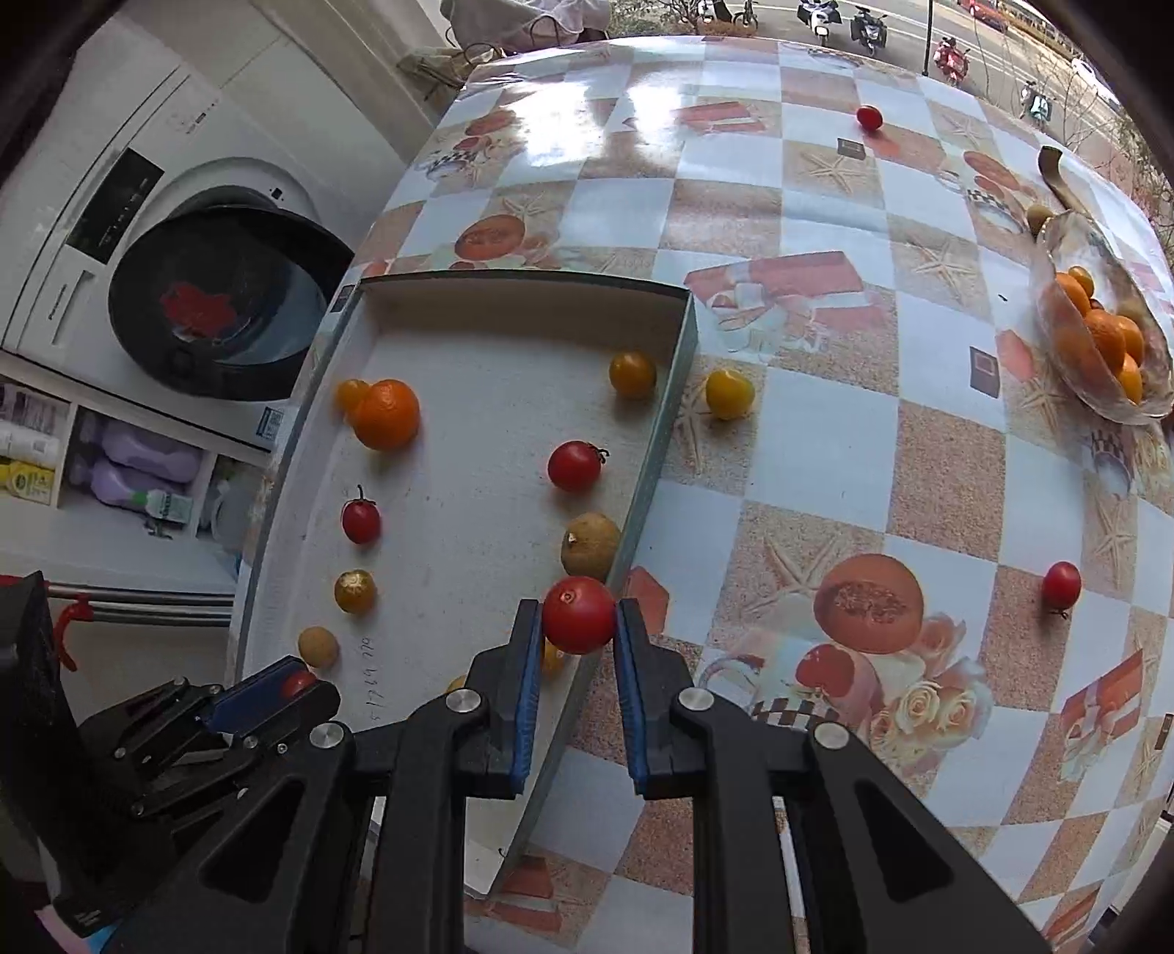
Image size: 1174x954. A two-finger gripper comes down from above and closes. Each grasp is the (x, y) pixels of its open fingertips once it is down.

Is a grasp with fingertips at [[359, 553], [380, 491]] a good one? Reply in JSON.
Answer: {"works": true}

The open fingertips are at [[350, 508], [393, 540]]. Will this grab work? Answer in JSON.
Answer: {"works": true}

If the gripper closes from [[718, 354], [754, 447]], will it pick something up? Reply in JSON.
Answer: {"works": false, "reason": "blocked"}

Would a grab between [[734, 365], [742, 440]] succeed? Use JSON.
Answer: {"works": true}

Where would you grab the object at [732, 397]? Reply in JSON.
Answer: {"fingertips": [[736, 357], [737, 451]]}

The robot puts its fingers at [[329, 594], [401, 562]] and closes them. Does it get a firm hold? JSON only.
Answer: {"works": true}

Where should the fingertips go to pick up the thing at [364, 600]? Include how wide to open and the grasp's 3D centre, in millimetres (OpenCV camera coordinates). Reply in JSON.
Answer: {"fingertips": [[350, 561], [368, 631]], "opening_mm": 41, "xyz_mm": [-118, 51, 222]}

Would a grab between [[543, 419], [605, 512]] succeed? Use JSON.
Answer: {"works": false, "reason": "blocked"}

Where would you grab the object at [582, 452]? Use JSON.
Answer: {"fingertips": [[550, 511], [615, 432]]}

